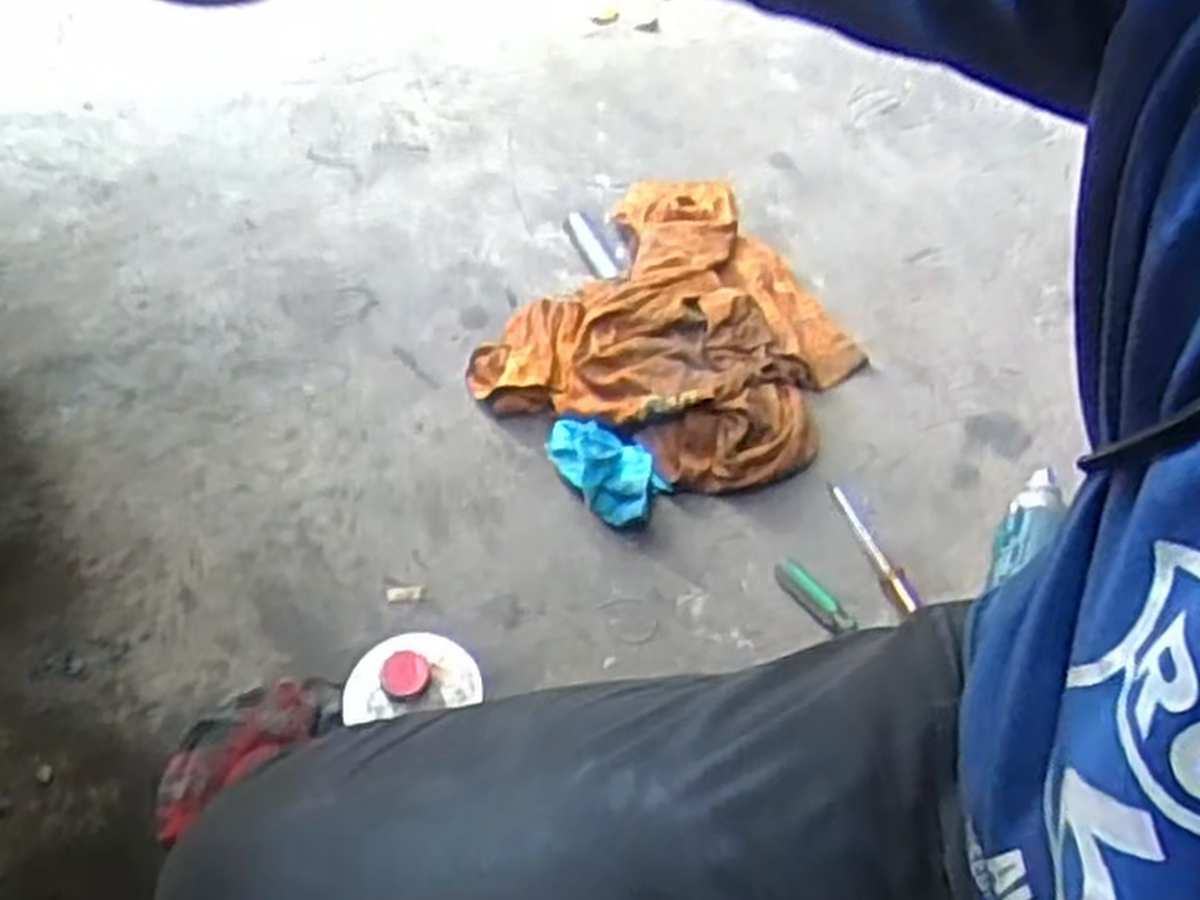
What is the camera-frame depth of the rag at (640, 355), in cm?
110.2
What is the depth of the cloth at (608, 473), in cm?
100.6
